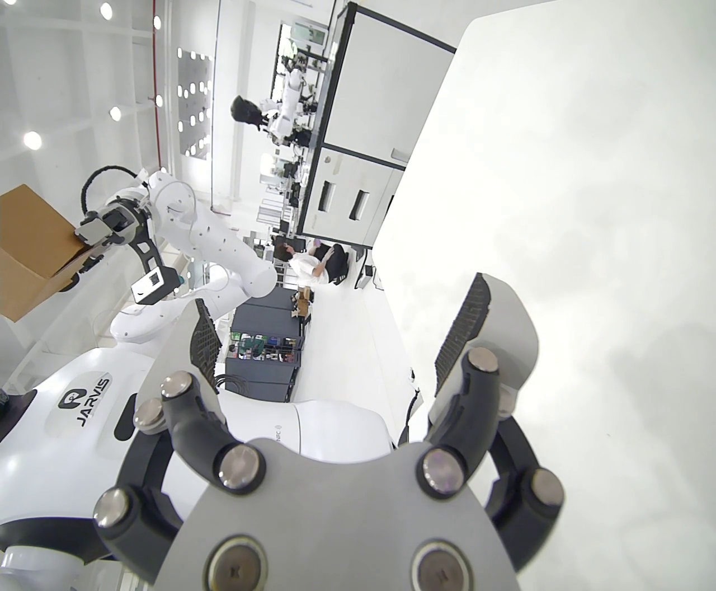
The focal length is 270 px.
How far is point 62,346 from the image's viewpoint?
4.213m

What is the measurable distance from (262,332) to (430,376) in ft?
17.874

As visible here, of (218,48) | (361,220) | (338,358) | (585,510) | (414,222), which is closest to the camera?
(585,510)

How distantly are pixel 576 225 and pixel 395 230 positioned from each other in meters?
0.455

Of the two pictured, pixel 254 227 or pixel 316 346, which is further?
pixel 254 227

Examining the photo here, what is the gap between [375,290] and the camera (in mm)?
2696

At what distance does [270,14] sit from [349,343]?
650.1 cm

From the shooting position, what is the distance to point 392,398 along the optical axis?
203.3 cm

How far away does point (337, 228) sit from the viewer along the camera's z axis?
112.1cm

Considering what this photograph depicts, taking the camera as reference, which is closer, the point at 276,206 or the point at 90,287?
the point at 90,287

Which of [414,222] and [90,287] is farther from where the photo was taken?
[90,287]

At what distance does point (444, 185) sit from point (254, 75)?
6.896m

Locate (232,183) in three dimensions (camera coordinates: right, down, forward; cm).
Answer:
(-261.4, -257.9, 653.9)

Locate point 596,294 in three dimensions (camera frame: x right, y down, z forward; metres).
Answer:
(0.251, 0.005, 0.241)

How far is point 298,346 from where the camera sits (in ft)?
19.062

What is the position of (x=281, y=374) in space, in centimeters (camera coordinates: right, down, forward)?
(-129.8, 188.0, 591.2)

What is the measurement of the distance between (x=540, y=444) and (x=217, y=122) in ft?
24.326

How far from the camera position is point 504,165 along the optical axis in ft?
1.244

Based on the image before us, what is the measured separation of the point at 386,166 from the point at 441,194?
504 millimetres

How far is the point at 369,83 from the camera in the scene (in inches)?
30.85

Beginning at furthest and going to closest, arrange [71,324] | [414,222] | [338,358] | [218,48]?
[218,48], [71,324], [338,358], [414,222]

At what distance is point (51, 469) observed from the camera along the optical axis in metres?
0.307

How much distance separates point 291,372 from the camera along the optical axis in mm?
5933
